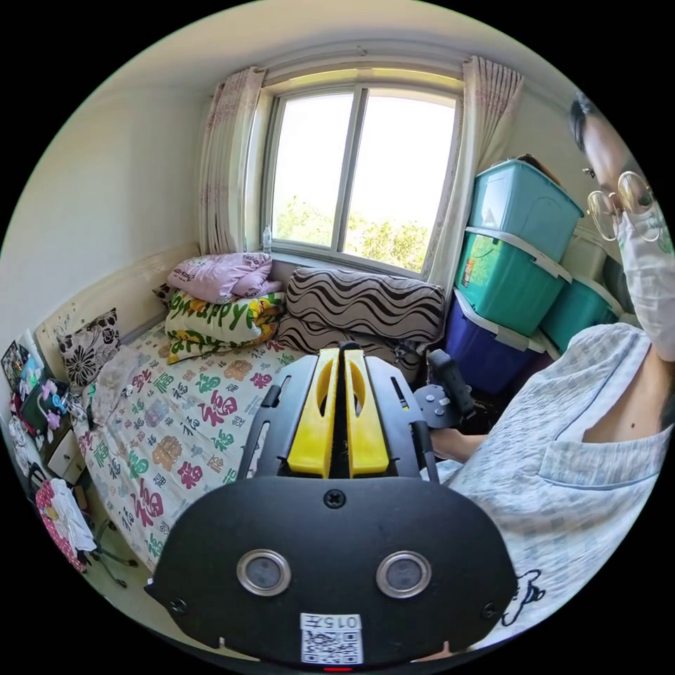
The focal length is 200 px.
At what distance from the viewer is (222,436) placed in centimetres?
86.7

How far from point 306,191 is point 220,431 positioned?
183.7cm

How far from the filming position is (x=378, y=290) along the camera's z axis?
3.889 feet

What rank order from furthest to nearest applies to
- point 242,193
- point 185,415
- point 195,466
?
point 242,193 > point 185,415 > point 195,466

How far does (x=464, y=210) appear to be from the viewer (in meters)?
0.753

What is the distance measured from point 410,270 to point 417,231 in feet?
0.980

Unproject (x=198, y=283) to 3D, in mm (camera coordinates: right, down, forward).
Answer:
(-1043, -454, 1202)

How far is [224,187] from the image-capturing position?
1160mm

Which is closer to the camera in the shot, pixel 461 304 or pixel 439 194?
pixel 461 304

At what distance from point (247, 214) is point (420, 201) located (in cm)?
141.3

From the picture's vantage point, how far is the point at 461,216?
31.08 inches

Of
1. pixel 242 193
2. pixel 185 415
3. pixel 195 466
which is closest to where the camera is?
pixel 195 466

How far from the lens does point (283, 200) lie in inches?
56.81

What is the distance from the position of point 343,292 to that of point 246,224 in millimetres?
1138

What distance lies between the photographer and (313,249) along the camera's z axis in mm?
1601

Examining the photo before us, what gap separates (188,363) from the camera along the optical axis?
1.209 metres

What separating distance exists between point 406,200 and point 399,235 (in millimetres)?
278

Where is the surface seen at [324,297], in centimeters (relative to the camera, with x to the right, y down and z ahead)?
(-10.2, -31.5, 131.2)

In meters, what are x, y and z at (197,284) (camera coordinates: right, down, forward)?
(-1.060, -0.447, 1.207)

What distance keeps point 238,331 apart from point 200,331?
339 mm

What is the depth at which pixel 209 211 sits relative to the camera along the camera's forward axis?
134.1 centimetres

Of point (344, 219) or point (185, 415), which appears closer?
point (185, 415)

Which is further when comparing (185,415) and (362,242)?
(362,242)
